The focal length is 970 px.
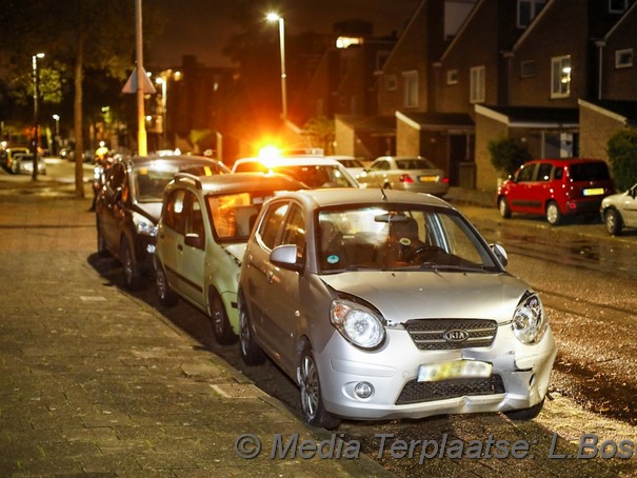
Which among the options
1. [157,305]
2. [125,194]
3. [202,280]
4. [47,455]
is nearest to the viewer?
[47,455]

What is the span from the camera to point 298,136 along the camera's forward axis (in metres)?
62.9

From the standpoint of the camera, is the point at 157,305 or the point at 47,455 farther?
the point at 157,305

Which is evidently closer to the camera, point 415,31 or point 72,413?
point 72,413

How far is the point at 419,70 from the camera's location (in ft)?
163

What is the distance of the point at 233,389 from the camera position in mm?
7812

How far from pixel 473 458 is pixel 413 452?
1.31 ft

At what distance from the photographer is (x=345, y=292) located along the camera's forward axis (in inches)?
259

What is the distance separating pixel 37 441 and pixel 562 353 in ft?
17.4

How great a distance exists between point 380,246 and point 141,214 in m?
7.01

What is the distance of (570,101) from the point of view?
3858 centimetres

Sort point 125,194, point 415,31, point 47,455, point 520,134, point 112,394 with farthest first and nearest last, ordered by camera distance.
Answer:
1. point 415,31
2. point 520,134
3. point 125,194
4. point 112,394
5. point 47,455

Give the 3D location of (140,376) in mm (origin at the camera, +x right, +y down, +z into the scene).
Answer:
(-1484, 1146, 8124)

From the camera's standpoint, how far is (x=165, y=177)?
15631 millimetres

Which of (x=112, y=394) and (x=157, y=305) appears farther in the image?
(x=157, y=305)

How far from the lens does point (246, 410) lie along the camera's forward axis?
708 cm

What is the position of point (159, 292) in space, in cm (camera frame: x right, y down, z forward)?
(-202, 68, 1240)

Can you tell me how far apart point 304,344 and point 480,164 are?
32.7m

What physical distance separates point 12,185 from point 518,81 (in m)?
26.1

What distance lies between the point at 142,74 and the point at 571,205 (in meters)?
10.7

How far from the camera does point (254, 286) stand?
27.6 feet

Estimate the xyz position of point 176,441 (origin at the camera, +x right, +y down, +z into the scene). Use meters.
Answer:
(-0.90, 1.29, 6.19)

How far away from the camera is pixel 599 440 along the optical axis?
21.5 feet
